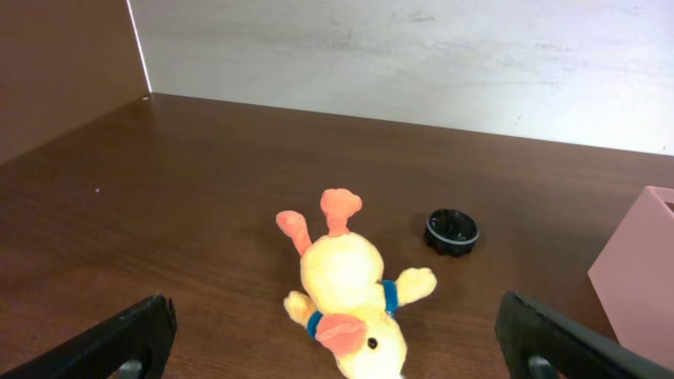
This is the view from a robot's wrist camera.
Query: Give the end-effector-frame move to the yellow plush duck seen at column 344, row 312, all three parts.
Result: Right: 0.5 centimetres, down: 10.9 centimetres and forward: 10.6 centimetres
Query: Estimate the distance between the fingertips and the small round black cap seen at column 450, row 233.
Result: 28.3 centimetres
